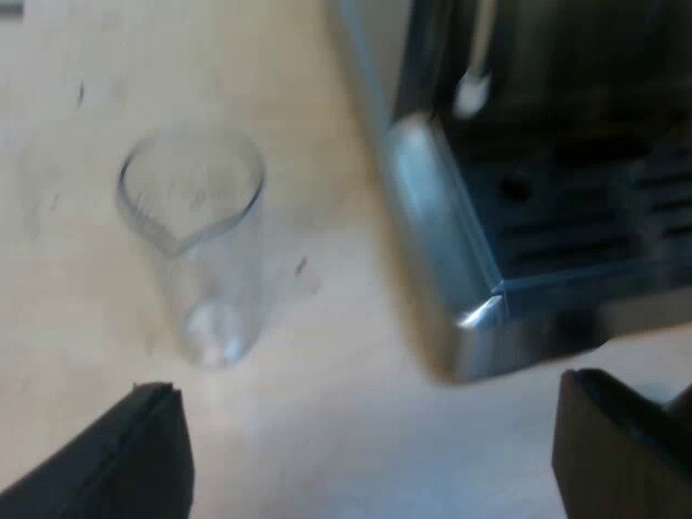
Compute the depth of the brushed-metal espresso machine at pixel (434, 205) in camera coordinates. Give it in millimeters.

Around 326 mm.

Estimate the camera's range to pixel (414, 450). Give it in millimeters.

Around 312 mm.

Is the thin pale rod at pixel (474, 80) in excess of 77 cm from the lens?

No.

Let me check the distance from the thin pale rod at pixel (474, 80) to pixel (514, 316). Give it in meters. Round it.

Around 0.11 m.

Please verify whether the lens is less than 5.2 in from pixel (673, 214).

No.

